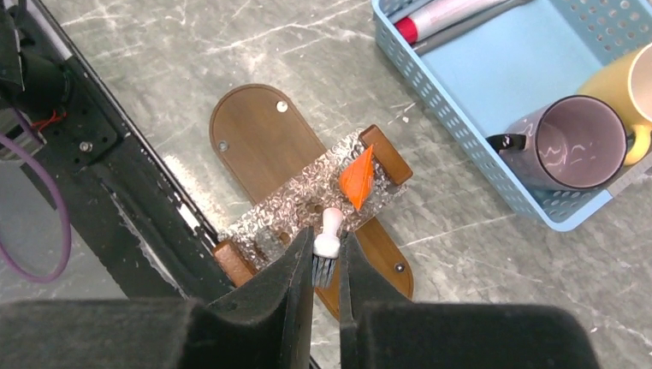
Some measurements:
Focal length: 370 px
Question: What's nearer the camera in this picture, the spot at pixel 356,214 or the spot at pixel 570,149?
Answer: spot at pixel 356,214

Question: the depth at the spot at pixel 44,15, in inches?
Answer: 17.7

Question: What depth would a depth sensor at the camera report for the grey mug at 571,143, in inches?
Answer: 15.6

Question: What's the distance from my viewpoint to the spot at pixel 466,229, in inches?
Answer: 16.7

Question: Does the spot at pixel 476,299 lie beyond 37 in of the camera?
Answer: no

Question: What's the depth of the spot at pixel 87,57 in this frame, in inches?
Answer: 17.7

Question: Is the spot at pixel 439,133 more than 35 in from where the picture was taken?
Answer: no

Question: In the actual world, the grey mug at 571,143 is how far from the spot at pixel 356,214, in inches?
Answer: 10.2

